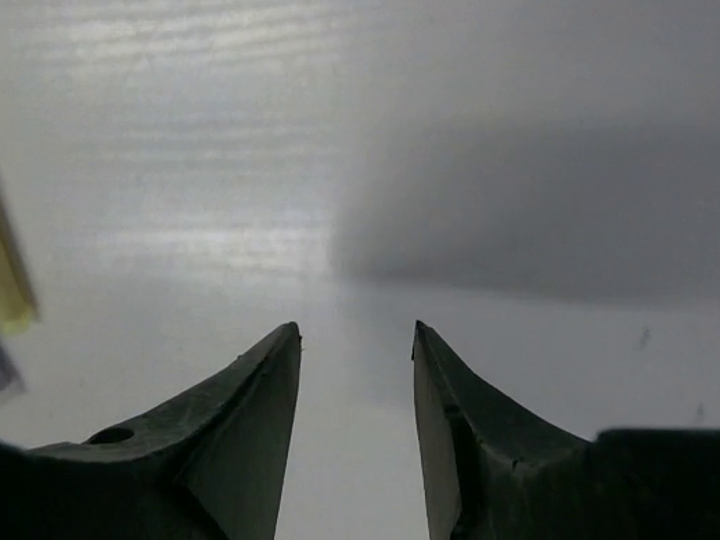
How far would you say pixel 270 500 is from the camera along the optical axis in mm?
118

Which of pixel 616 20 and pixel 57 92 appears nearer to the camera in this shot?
pixel 616 20

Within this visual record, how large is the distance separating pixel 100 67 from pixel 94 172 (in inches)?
1.21

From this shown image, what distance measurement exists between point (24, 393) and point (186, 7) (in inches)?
6.13

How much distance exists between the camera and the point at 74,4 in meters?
0.14

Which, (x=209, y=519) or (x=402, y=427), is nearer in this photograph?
(x=209, y=519)

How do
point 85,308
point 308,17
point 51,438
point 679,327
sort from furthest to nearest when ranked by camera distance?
point 51,438 → point 85,308 → point 679,327 → point 308,17

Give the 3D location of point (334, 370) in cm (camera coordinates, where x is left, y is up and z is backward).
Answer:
(0.8, -3.3, -18.2)

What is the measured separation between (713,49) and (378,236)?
9.5 cm

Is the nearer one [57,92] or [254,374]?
[254,374]

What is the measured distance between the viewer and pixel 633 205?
0.14m

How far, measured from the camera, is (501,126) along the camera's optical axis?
0.462 feet

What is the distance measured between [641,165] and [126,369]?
0.18m

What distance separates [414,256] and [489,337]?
0.116 ft

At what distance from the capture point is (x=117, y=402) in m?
0.20

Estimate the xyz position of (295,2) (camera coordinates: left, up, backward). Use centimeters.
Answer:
(1.6, 6.7, -13.6)

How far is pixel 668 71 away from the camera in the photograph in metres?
0.13

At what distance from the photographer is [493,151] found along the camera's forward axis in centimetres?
14.4

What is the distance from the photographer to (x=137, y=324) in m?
0.18

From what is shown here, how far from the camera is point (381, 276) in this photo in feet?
0.54

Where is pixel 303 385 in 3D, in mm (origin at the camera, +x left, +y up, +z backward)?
(19, -39, -186)

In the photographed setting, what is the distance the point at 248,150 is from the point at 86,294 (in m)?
0.08

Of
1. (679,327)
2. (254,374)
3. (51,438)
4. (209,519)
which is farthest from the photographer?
(51,438)
